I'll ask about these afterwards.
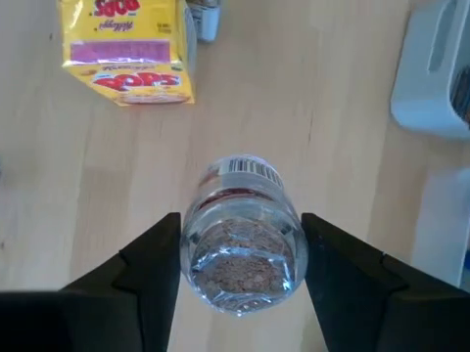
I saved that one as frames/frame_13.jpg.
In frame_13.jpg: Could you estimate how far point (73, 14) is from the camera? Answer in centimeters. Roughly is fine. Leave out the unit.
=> 16
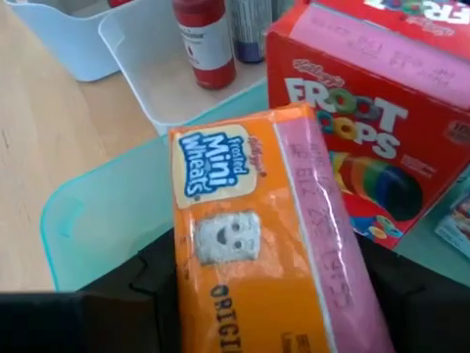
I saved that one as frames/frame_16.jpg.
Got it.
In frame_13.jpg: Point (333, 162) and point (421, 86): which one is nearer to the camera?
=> point (421, 86)
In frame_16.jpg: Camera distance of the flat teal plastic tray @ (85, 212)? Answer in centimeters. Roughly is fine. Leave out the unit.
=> 15
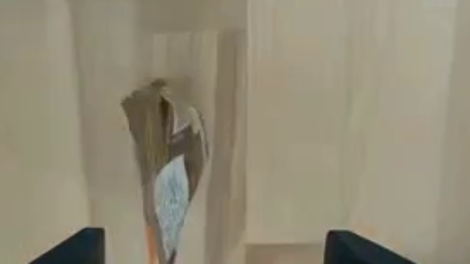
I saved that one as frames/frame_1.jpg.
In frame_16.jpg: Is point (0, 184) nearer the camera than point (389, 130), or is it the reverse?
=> point (389, 130)
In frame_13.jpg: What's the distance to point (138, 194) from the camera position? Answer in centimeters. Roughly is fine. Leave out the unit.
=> 29
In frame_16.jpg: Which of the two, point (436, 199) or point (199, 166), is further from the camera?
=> point (436, 199)
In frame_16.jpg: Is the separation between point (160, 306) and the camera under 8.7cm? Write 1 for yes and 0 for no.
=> 1
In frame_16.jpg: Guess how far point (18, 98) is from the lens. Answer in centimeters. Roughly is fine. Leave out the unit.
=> 29
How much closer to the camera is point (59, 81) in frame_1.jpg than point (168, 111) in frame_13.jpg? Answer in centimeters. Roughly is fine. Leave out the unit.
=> 4
